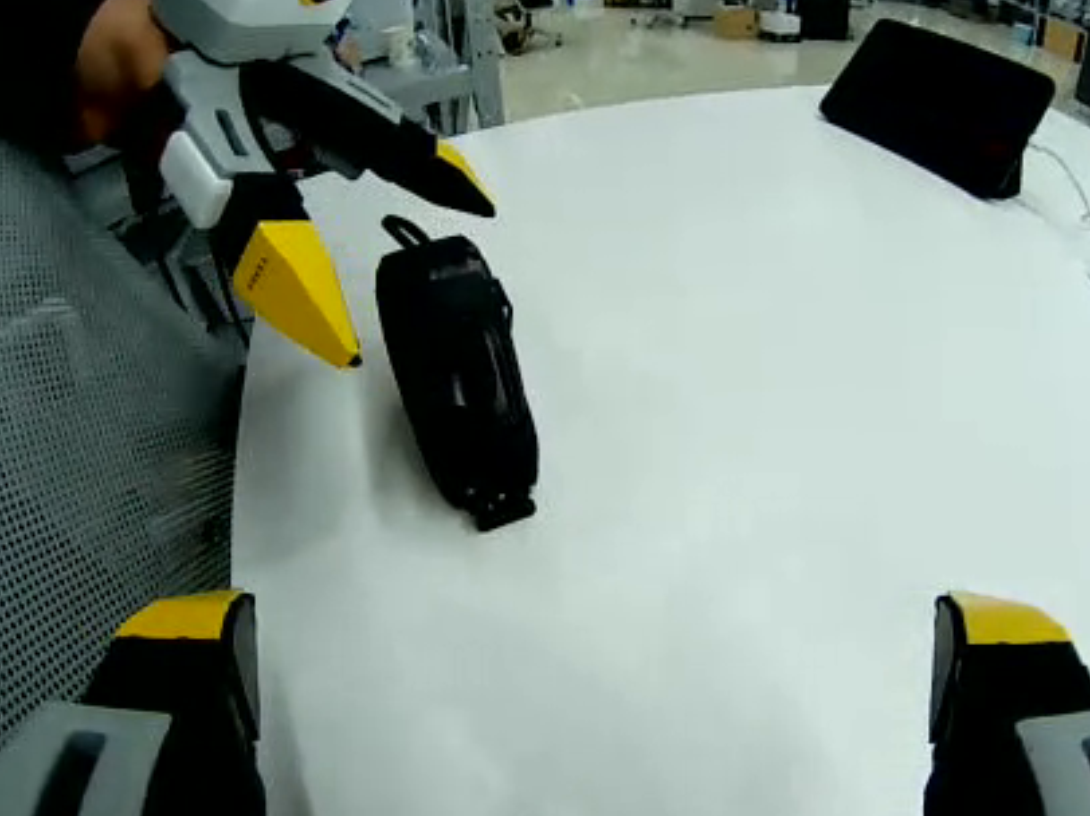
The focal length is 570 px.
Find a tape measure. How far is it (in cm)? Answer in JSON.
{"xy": [457, 377], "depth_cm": 19.1}
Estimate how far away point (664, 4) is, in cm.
464.2
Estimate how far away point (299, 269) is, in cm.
14.4
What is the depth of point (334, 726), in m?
0.15
